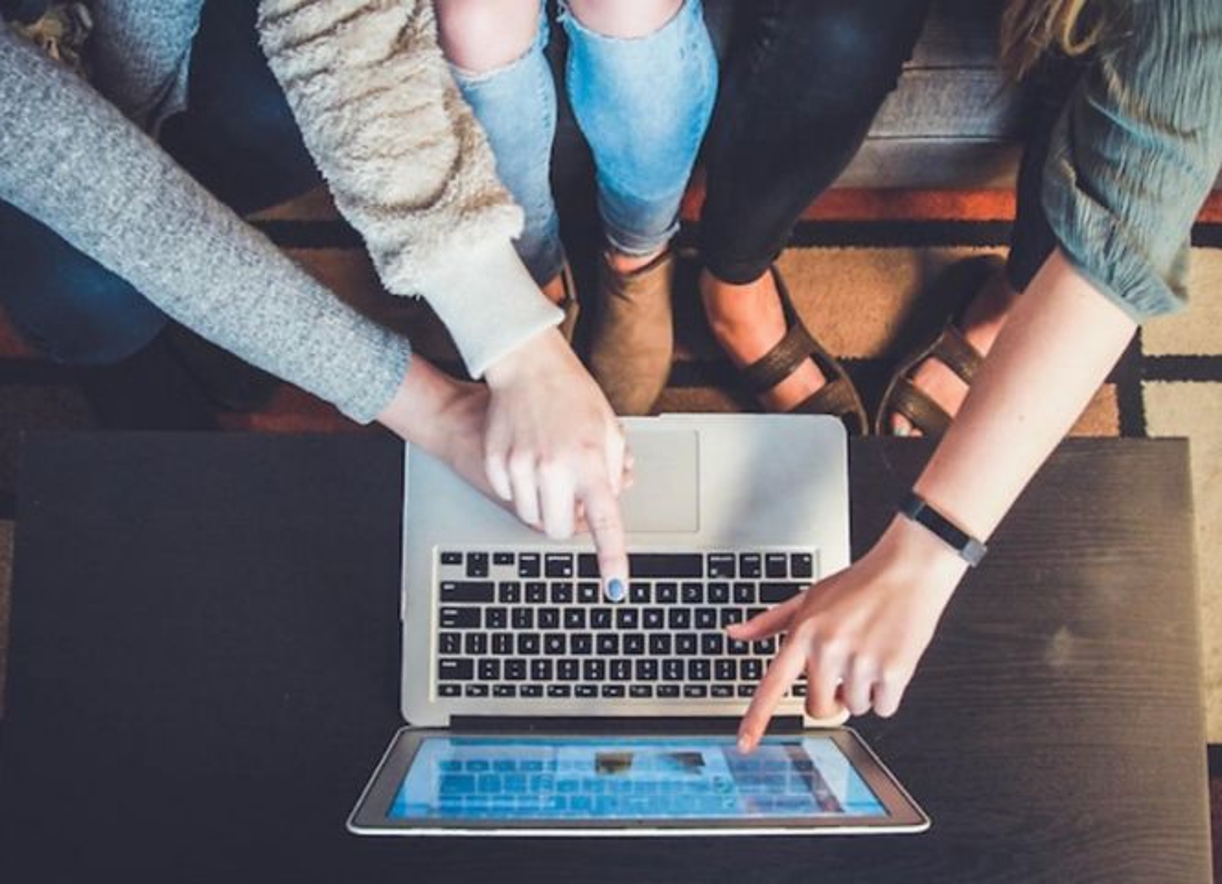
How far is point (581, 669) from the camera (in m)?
0.748
